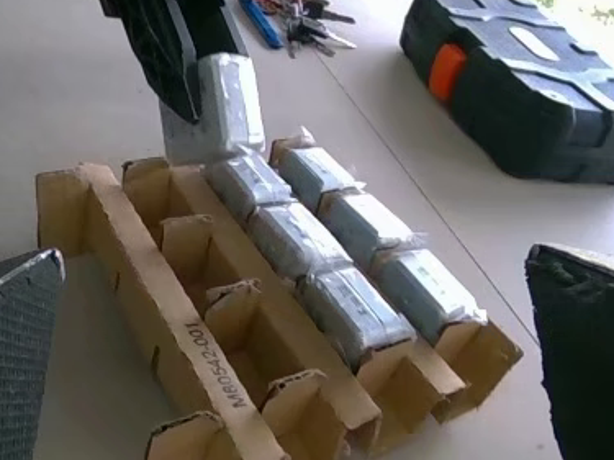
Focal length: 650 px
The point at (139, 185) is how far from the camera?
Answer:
About 0.296 m.
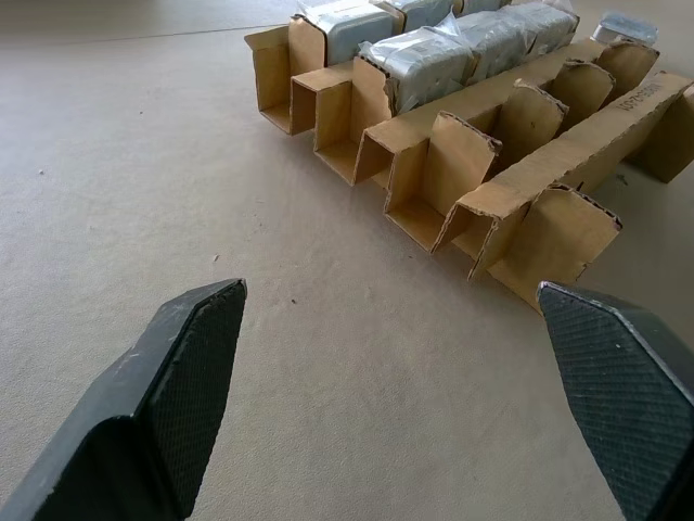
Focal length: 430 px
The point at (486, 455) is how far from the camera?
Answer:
About 0.130 m.
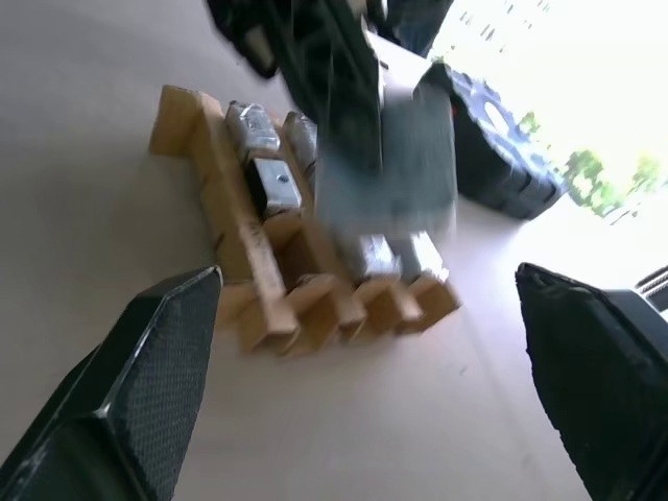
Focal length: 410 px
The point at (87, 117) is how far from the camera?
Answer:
About 0.246 m.
